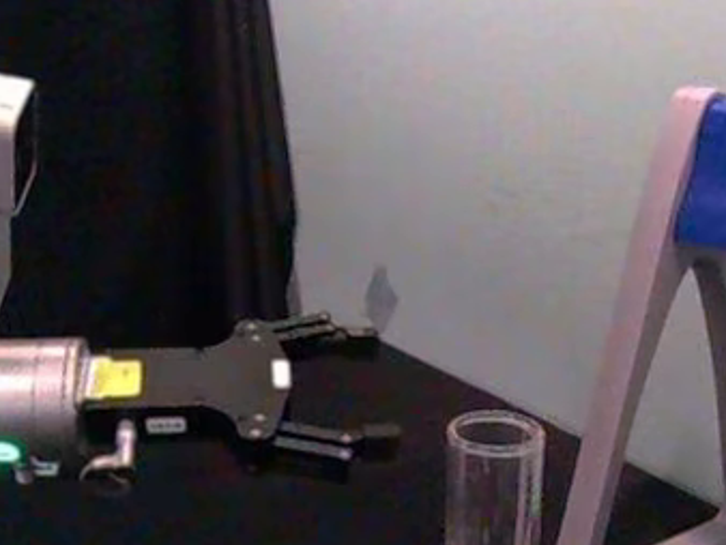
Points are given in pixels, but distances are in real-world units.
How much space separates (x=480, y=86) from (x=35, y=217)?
51.2cm

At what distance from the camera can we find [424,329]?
85.0cm

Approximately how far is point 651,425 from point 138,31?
0.702 metres

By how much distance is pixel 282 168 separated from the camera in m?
1.046

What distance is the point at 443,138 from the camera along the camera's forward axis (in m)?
0.769

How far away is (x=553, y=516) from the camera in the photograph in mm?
548

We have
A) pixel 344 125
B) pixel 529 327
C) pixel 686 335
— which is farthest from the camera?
pixel 344 125

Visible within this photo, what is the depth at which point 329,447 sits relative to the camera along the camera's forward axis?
396 mm

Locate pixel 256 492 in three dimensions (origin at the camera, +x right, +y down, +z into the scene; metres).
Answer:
(-0.073, 0.153, 0.584)

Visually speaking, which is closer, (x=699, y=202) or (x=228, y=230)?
(x=699, y=202)

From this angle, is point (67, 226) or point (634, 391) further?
point (67, 226)

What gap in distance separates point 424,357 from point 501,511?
726 millimetres

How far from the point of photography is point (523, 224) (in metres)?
0.690

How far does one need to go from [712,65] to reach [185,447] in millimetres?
465

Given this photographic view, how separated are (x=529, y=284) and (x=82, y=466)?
15.70 inches

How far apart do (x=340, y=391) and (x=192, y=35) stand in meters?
0.475

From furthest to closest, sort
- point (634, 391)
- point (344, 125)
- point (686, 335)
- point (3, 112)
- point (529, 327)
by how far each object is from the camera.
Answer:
point (344, 125) → point (529, 327) → point (686, 335) → point (634, 391) → point (3, 112)

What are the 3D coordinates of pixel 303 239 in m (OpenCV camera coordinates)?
(-0.070, -0.039, 1.059)

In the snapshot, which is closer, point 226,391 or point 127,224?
point 226,391

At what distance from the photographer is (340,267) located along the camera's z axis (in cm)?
98.4

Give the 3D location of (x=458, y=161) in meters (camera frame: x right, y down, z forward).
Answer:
(0.086, -0.097, 0.754)

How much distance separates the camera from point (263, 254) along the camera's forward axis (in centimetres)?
105.5

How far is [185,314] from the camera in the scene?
1.053 m
